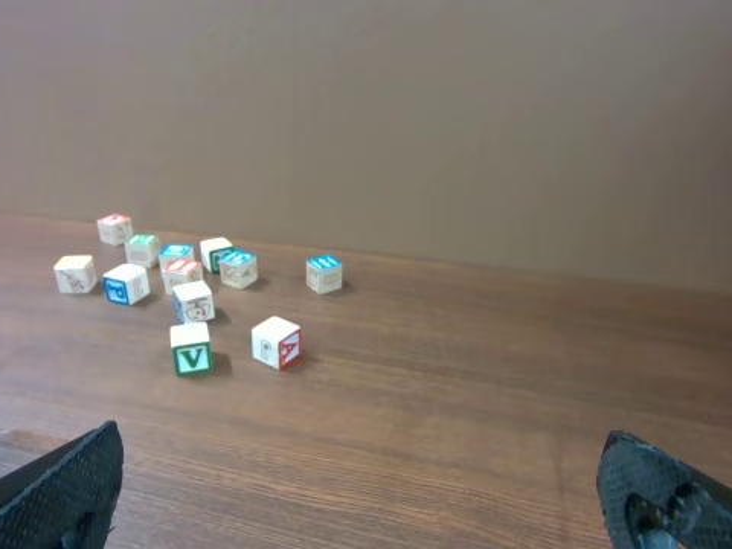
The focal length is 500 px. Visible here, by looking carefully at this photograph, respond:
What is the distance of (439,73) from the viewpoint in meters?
0.523

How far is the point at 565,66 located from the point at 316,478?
1.479 ft

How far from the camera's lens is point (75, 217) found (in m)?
0.695

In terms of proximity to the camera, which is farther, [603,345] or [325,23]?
[325,23]

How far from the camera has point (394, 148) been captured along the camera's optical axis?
567 millimetres

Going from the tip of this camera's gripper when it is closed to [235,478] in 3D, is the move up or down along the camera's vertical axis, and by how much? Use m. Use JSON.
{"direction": "down", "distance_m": 0.093}

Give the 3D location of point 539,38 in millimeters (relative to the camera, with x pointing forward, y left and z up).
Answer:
(491, -173, 235)

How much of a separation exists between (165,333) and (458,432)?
0.889ft

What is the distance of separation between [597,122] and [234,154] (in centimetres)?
41.5

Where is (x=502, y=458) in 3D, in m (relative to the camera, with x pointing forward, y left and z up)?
(0.333, -0.092, -0.123)

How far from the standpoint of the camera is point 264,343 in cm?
40.5

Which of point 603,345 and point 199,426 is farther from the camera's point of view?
point 603,345

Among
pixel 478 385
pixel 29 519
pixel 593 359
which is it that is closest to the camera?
pixel 29 519

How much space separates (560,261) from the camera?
0.588 m

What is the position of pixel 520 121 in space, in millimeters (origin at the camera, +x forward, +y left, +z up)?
(529, -166, 164)

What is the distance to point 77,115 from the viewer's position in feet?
2.053

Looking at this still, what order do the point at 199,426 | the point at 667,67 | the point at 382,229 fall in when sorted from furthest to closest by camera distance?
the point at 382,229 → the point at 667,67 → the point at 199,426

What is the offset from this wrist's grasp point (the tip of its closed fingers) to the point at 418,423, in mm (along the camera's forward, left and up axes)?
(266, -39, -74)

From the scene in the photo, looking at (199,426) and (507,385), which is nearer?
(199,426)

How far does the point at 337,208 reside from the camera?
2.012ft

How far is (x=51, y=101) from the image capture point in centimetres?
62.4

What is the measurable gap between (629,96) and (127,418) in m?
0.540

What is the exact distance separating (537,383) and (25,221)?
687 mm

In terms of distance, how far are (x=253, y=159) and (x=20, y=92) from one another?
322 mm

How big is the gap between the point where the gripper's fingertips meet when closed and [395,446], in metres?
0.259

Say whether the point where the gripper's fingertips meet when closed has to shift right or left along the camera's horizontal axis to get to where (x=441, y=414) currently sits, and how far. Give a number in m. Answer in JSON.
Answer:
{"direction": "right", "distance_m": 0.057}

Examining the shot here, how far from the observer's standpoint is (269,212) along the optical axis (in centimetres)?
63.4
